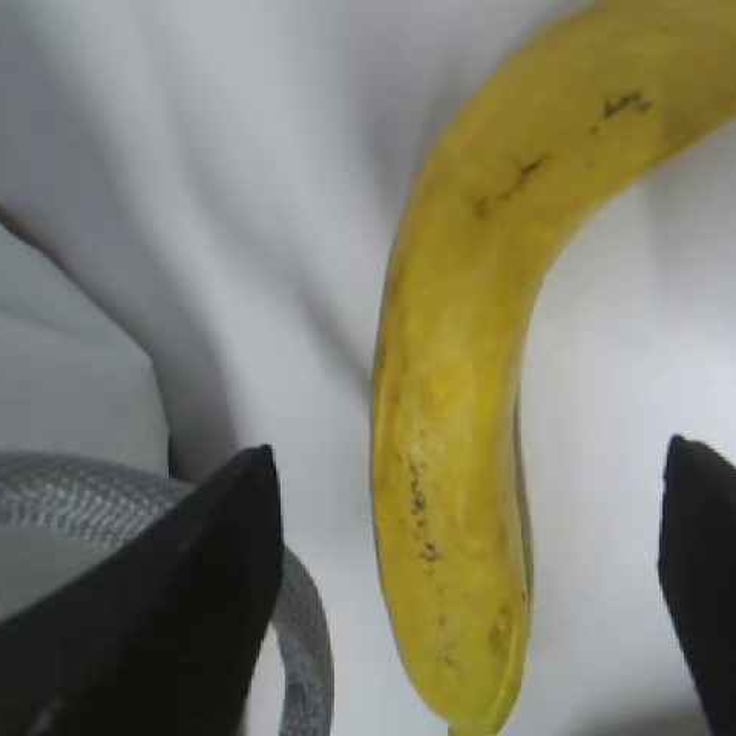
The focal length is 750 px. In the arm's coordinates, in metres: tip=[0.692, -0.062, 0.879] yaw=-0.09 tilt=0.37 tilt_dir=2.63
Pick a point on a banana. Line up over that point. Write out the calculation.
Banana: at (488, 385)
Going straight down, the gripper lands at: (563, 361)
Gap right in the image ~ -0.010 m
Gap up in the image ~ 0.003 m
Image right, in the arm's axes = (cos(yaw), sin(yaw)) = (cos(-0.09), sin(-0.09)) = (0.996, -0.090)
Image up, in the arm's axes = (-sin(yaw), cos(yaw)) = (0.090, 0.996)
Move = gap right * image right + gap up * image up = -0.010 * (0.996, -0.090) + 0.003 * (0.090, 0.996) = (-0.010, 0.004) m
Goal = tip + move = (0.692, -0.062) + (-0.010, 0.004) = (0.682, -0.058) m
Distance to move = sqrt((-0.010)**2 + 0.004**2) = 0.011 m
Lined up before moving (within 0.02 m)? 0.011 < 0.02, so yes
